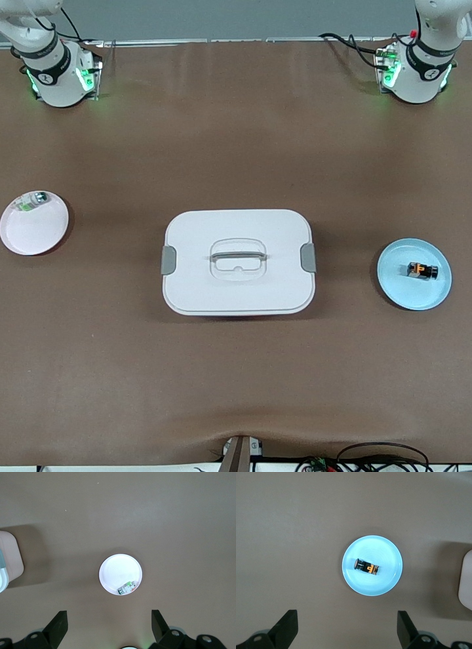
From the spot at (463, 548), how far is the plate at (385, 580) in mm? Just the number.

281

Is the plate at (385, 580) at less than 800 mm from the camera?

Yes.

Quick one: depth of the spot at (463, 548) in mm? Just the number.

543

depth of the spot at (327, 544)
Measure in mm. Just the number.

523

